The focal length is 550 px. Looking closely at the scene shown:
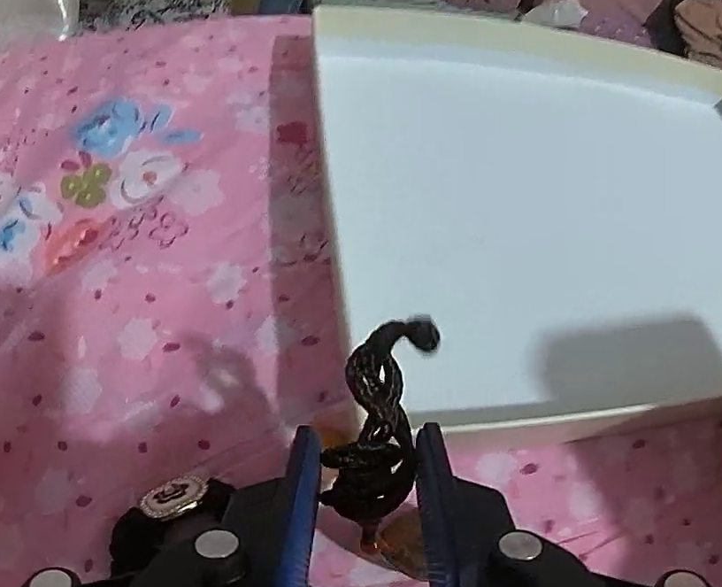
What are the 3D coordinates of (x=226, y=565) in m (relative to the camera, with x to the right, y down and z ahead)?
(-0.019, 0.039, 0.070)

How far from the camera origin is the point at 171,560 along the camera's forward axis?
0.069 meters

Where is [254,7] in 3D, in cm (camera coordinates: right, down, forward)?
(-18.9, -50.8, 86.3)

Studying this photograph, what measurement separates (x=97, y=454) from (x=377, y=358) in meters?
0.109

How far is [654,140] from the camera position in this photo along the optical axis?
1.006ft

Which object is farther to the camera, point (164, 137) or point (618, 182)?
point (618, 182)

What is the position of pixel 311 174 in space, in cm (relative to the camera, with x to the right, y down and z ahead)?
(-2.3, -5.5, 25.0)

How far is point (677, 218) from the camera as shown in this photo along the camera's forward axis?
0.269 m

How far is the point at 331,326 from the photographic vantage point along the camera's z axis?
0.207m

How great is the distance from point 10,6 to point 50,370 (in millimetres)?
480

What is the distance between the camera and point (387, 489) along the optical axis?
11.4 centimetres

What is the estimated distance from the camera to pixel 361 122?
27.1 centimetres

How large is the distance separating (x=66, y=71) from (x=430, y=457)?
30.6 cm

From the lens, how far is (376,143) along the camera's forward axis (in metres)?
0.264

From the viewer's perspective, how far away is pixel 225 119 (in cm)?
26.0

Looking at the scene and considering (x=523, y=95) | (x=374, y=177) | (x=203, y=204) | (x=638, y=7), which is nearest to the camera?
(x=203, y=204)

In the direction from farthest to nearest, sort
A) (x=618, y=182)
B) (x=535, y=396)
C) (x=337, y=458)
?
(x=618, y=182) → (x=535, y=396) → (x=337, y=458)

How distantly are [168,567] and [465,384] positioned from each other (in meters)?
0.149

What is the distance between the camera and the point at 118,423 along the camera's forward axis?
0.568 ft

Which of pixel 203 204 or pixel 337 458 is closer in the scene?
pixel 337 458

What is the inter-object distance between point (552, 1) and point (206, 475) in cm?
111.8

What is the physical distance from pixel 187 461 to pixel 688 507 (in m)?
0.194

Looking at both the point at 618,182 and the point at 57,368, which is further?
the point at 618,182
